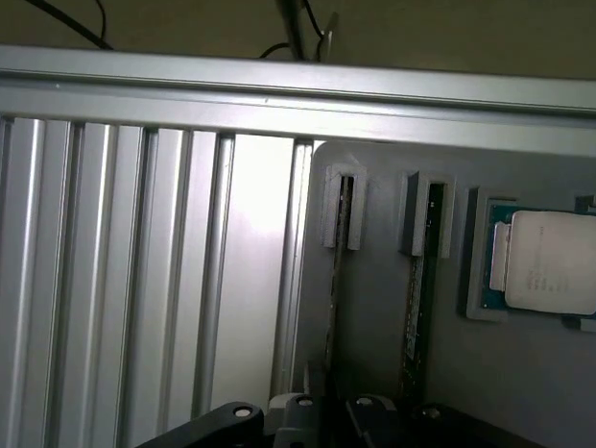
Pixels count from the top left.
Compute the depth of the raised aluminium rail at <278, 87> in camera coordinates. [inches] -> 7.3 inches
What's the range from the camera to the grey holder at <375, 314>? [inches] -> 6.9 inches
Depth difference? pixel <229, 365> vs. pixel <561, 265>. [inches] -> 1.1 inches
